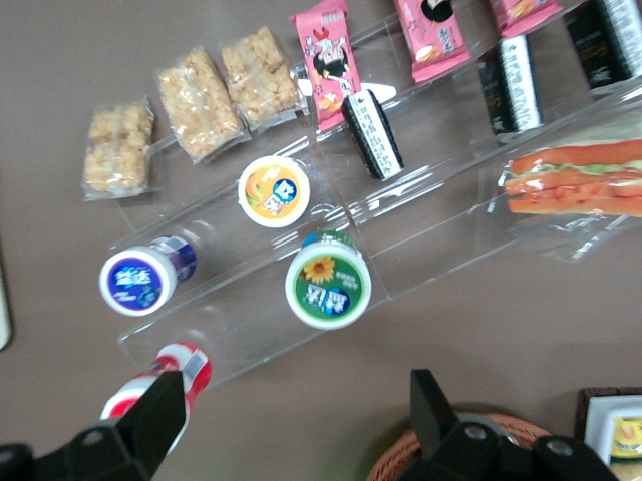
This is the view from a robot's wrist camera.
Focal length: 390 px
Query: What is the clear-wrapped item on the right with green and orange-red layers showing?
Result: It is a packaged sandwich.
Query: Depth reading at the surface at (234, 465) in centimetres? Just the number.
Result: 52.6
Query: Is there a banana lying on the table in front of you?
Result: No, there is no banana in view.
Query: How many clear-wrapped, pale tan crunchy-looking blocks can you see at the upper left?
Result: Three
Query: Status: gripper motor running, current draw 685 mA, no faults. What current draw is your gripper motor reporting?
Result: 685 mA
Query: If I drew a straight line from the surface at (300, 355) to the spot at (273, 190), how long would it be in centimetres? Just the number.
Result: 27.7
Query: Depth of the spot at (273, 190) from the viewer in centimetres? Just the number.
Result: 29.6
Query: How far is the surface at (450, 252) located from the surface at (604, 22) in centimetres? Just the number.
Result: 26.3
